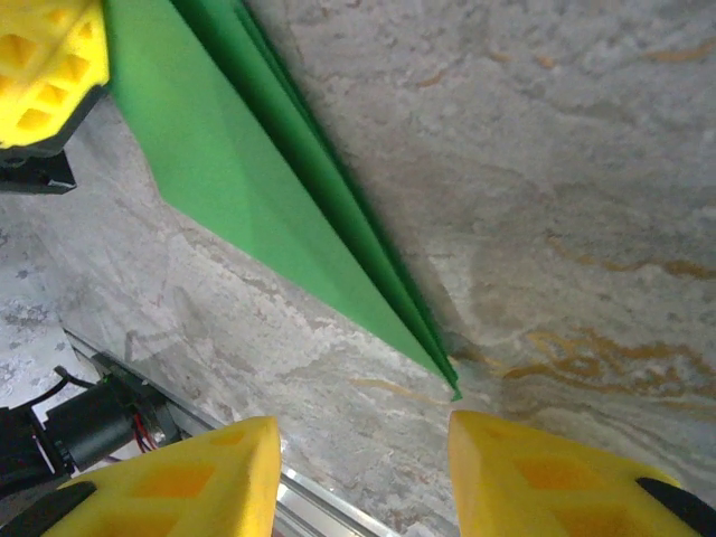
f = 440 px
The surface at (636, 313) vs the surface at (508, 382): is the first one nearer the camera? Answer yes or no. -> yes
I want the one farther from the camera, the surface at (384, 204) or the surface at (110, 181). -> the surface at (110, 181)
What depth would a depth sensor at the camera report for the surface at (247, 17)? -> 9.7 cm
Tell me how far it is between the surface at (110, 181) and the surface at (139, 423). -> 25.2 cm
Which is more close to camera, the surface at (55, 338) or the surface at (139, 423)? -> the surface at (139, 423)
Report the point-to-point distance between the surface at (247, 17) and the surface at (508, 382). -> 9.8 cm
dist the surface at (384, 204) to the surface at (55, 338)? -> 71.6 cm
